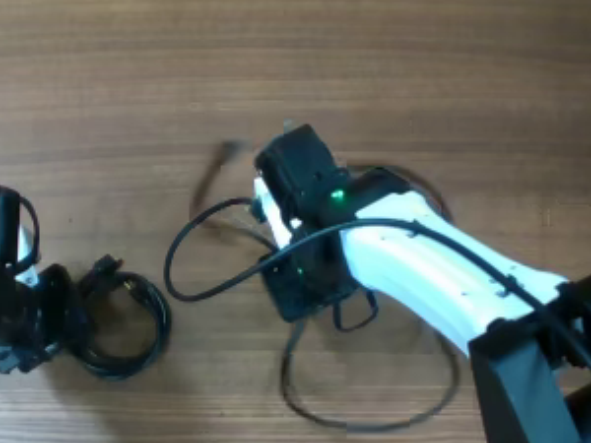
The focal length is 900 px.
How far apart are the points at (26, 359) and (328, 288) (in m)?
0.283
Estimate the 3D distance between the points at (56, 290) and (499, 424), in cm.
45.2
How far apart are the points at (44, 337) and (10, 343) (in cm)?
3.9
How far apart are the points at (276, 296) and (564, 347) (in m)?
0.346
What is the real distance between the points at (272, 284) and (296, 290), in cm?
2.3
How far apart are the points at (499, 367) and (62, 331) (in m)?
0.449
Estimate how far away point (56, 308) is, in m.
0.825
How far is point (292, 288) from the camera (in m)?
0.842
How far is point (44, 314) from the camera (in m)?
0.803
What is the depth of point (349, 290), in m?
0.847
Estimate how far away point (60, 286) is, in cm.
82.7
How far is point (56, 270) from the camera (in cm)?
83.0
